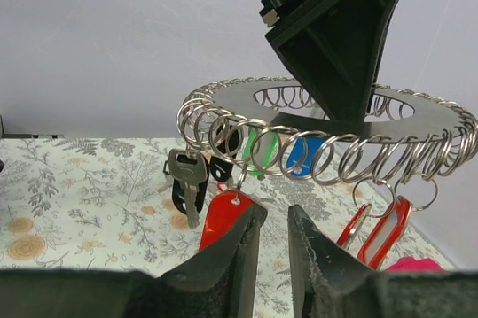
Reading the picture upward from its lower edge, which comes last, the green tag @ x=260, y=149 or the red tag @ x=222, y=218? The green tag
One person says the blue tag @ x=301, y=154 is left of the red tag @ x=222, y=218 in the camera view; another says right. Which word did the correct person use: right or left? Right
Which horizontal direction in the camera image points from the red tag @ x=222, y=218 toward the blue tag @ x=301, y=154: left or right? Right
